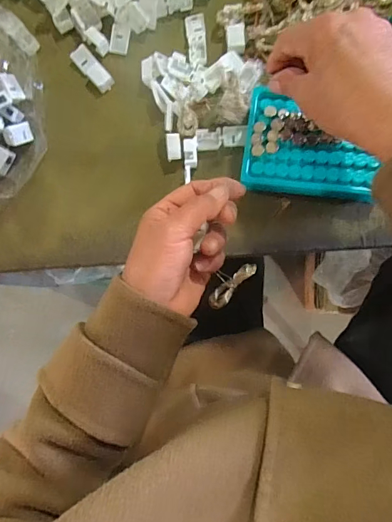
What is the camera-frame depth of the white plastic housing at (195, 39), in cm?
39.8
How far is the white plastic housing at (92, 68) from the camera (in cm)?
40.7
